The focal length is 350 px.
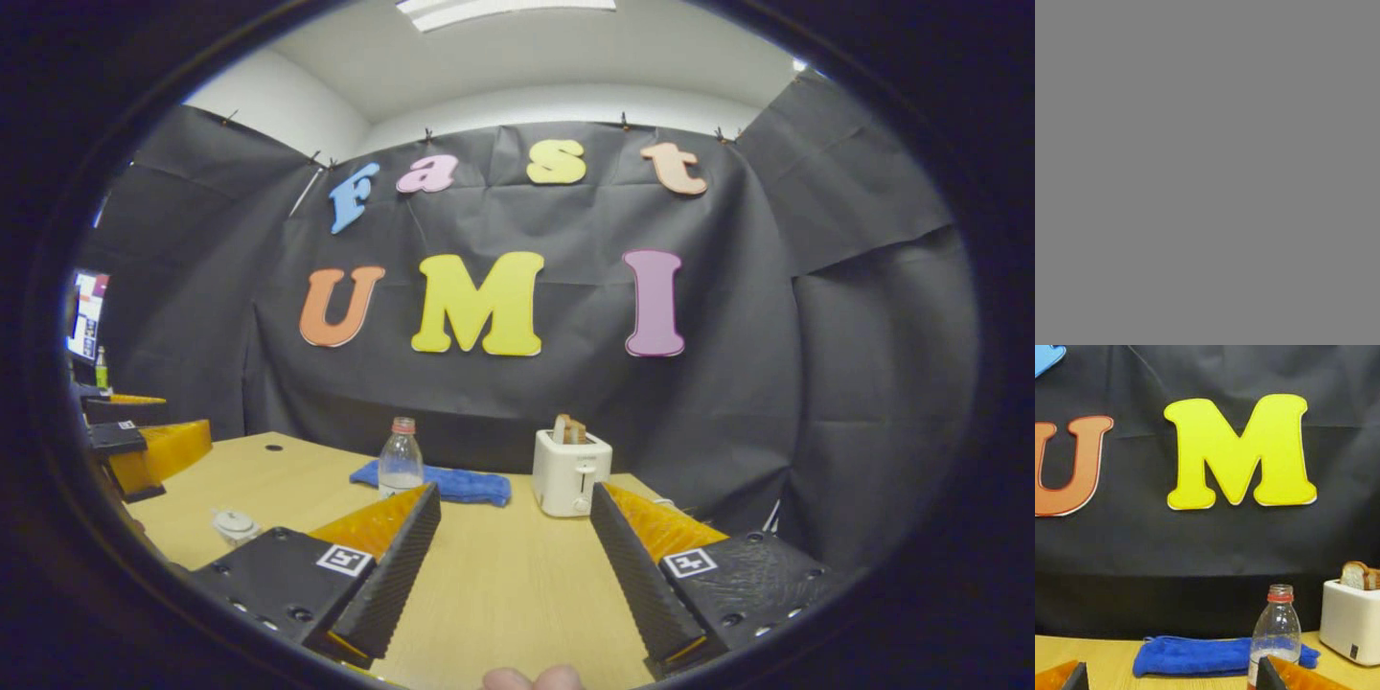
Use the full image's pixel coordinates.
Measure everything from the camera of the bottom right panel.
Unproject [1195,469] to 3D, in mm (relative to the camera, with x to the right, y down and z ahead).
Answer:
(-27, -122, 766)

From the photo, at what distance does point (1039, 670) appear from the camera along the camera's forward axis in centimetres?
51.2

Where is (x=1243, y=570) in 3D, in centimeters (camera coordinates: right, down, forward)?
(7.8, 12.9, 72.5)

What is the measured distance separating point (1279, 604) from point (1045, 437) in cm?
76.5

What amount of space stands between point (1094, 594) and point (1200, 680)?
0.346 m

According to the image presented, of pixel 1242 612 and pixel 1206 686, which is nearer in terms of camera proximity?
pixel 1206 686

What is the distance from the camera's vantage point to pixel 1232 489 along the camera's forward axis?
0.752m

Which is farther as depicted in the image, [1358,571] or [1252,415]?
[1252,415]

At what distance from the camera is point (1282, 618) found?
0.347 meters

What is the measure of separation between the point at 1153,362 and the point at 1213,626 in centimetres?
76.4

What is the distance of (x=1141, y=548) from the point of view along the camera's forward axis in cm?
74.2

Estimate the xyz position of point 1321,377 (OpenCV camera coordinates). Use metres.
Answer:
(0.299, -0.406, 0.780)

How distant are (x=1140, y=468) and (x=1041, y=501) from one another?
264mm

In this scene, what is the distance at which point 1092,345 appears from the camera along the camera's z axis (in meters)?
0.855

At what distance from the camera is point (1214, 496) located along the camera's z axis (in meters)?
0.755

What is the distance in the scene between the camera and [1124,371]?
0.828 m

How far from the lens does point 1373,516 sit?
0.731 metres

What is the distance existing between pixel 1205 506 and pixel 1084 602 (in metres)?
0.374

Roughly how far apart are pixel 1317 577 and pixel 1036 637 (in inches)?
26.25

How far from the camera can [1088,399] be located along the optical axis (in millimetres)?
831

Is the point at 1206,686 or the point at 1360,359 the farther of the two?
the point at 1360,359
